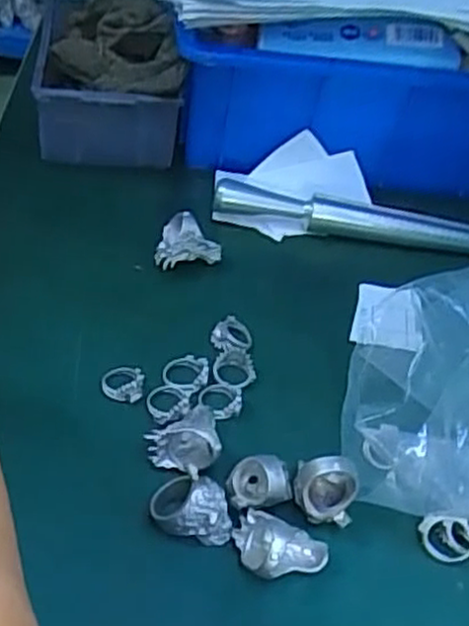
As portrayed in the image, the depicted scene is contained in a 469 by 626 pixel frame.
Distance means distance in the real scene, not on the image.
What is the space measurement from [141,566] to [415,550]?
0.12 meters

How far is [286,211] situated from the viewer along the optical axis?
0.47 metres

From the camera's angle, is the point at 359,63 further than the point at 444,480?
Yes

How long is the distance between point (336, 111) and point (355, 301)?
0.417 ft

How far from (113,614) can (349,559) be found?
0.11 meters

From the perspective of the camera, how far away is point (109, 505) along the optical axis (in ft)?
1.01

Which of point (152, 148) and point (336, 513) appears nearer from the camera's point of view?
point (336, 513)

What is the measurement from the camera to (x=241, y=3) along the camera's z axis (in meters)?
0.44

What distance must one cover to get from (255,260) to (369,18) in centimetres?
14.8

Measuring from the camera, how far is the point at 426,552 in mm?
324

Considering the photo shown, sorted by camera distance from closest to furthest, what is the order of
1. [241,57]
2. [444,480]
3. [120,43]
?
[444,480]
[241,57]
[120,43]

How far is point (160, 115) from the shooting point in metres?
0.48

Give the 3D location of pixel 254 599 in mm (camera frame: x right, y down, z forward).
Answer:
(9, 121, 294)

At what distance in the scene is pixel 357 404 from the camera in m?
0.35

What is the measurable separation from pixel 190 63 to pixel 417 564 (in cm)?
31.7

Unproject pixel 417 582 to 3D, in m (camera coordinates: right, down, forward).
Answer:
(0.081, 0.120, 0.315)

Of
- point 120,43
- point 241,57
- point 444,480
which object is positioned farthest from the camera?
point 120,43

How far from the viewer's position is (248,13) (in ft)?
1.47

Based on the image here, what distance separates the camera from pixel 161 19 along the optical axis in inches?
20.22

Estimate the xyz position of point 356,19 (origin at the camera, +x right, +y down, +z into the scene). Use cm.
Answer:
(6.7, -16.4, 45.8)

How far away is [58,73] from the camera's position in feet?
1.74

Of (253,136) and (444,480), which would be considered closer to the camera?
(444,480)

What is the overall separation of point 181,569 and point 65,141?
31.2 cm
